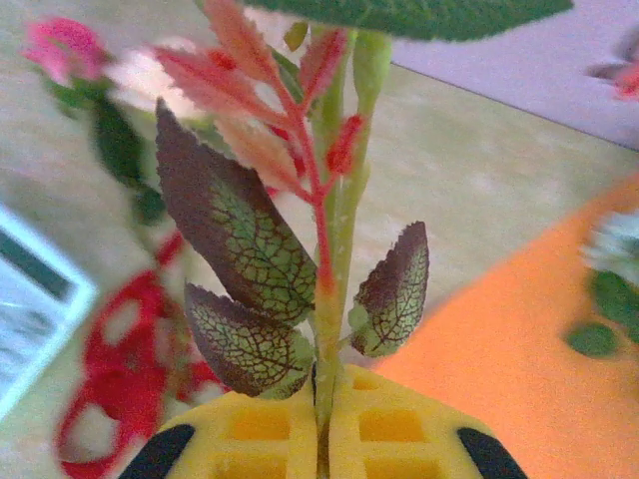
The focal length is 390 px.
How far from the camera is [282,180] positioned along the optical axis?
0.226 feet

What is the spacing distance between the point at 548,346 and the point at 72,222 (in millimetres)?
391

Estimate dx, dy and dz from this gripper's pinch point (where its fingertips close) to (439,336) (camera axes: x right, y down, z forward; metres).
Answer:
(0.096, 0.049, 0.220)

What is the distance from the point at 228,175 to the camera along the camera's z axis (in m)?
0.066

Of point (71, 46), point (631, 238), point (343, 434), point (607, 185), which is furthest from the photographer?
point (607, 185)

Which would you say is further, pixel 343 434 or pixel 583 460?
pixel 583 460

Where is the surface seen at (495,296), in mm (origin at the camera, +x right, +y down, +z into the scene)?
(149, 49, 329)

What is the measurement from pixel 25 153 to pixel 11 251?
0.089m

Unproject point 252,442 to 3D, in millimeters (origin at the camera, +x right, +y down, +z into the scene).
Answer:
(-10, 31, 60)

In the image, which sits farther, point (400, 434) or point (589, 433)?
point (589, 433)

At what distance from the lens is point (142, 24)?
0.326 meters

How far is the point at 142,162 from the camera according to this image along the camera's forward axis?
11.73 inches

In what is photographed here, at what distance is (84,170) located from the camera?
0.295 metres

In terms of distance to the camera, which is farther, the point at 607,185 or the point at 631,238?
the point at 607,185

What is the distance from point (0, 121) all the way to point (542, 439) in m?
0.488

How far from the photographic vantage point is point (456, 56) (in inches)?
13.07

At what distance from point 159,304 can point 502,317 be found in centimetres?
27.2

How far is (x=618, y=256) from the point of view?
1.067ft

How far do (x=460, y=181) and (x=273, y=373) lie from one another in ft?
1.037

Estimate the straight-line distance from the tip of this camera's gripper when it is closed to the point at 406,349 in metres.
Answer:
0.231

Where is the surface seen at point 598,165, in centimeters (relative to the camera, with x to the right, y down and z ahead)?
(26.9, -7.1, 37.4)

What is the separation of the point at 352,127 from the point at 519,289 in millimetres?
322

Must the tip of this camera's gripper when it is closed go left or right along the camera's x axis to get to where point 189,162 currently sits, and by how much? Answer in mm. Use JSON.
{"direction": "left", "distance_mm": 23}

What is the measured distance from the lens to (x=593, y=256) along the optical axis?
34.4 centimetres

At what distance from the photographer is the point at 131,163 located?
293mm

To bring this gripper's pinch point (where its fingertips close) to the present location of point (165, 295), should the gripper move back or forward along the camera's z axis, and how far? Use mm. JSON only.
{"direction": "forward", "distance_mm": 187}

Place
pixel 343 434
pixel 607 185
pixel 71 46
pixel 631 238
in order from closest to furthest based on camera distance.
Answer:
pixel 343 434 → pixel 71 46 → pixel 631 238 → pixel 607 185
